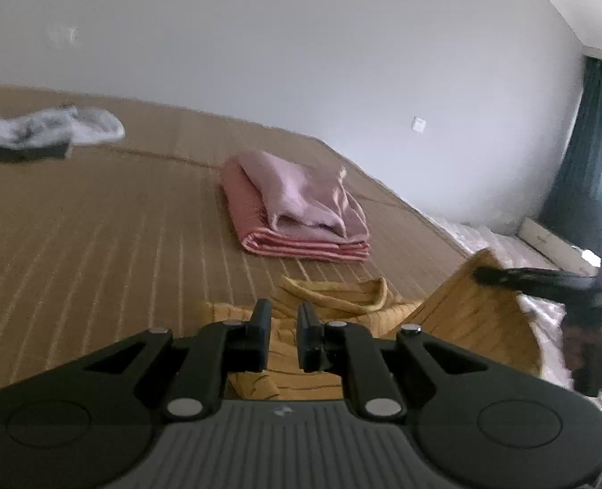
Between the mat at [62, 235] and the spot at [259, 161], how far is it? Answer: 33.1 centimeters.
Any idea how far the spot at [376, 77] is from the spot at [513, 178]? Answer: 155.8 centimeters.
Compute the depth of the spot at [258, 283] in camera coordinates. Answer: 39.1 centimeters.
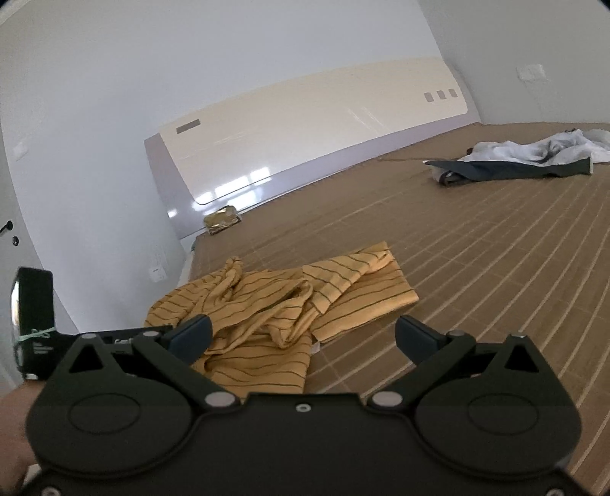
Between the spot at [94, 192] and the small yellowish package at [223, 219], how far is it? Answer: 64.1 centimeters.
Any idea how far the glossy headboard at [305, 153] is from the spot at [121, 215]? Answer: 86.3 centimeters.
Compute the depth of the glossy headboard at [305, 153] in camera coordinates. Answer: 121.5 centimeters.
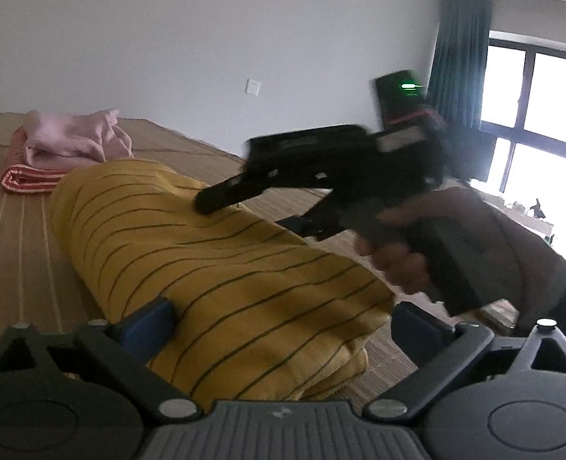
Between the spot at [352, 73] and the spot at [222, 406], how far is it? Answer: 267.3 centimeters.
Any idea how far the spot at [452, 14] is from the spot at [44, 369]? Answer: 381.6 centimeters.
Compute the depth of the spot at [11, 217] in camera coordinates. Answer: 31.2 centimeters.
